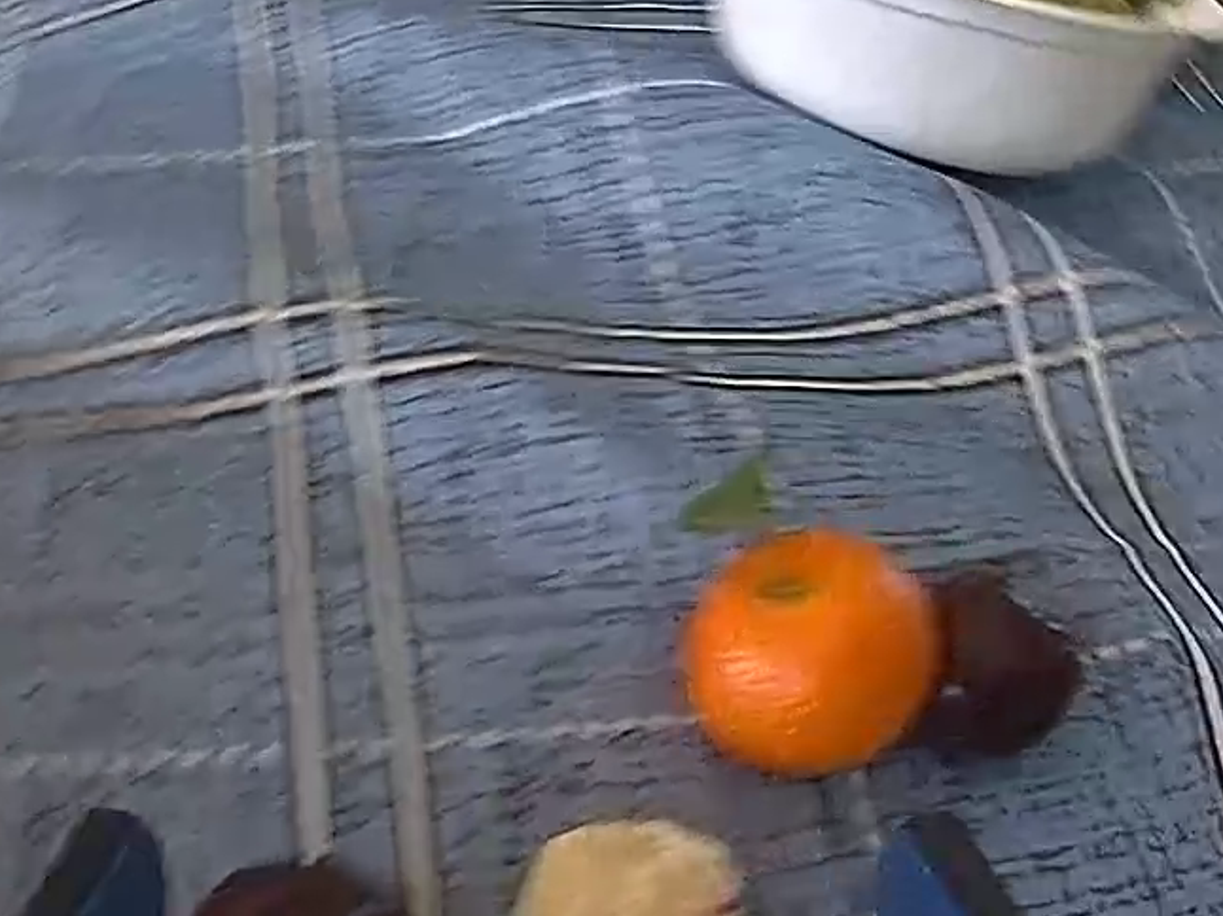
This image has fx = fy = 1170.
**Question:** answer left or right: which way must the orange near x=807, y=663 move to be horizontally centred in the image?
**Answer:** Left.

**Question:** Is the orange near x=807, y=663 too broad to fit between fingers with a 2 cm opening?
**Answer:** Yes.

